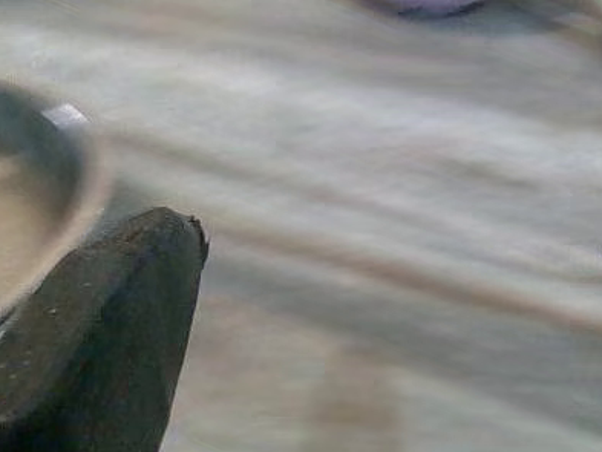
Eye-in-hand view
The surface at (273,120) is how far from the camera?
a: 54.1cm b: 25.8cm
b: 25.8cm
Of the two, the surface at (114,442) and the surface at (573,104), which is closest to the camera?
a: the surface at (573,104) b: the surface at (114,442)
b: the surface at (114,442)
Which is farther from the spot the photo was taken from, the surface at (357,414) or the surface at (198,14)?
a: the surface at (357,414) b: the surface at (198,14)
b: the surface at (198,14)
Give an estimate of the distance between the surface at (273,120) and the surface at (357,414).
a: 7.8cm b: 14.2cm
b: 14.2cm
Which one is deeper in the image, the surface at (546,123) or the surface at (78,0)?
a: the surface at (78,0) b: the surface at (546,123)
a: the surface at (78,0)
